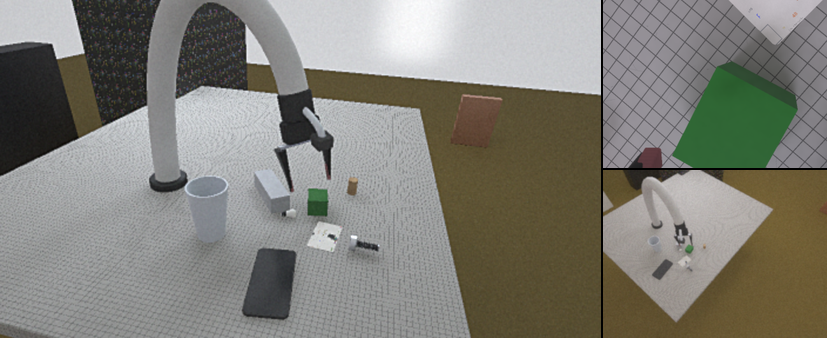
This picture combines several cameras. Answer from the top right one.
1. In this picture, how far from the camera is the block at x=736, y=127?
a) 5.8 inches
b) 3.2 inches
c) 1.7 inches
a
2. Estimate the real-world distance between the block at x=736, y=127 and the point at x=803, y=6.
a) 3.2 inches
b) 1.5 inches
a
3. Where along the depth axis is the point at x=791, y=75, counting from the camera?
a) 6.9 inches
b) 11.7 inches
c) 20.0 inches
a
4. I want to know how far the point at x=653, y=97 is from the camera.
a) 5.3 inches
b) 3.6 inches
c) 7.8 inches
c
